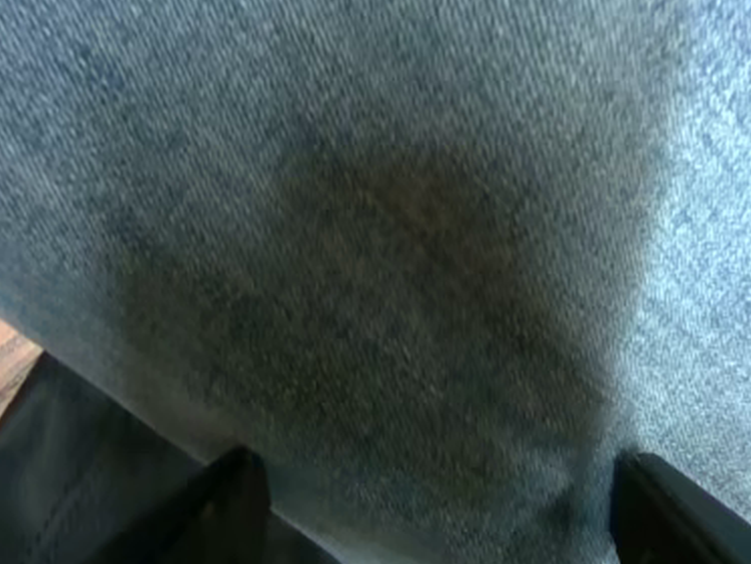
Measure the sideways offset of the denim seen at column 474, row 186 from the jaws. Right by 0.5 centimetres.
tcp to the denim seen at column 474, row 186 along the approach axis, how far 1.3 centimetres.
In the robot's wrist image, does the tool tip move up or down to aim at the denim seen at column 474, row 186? Up.
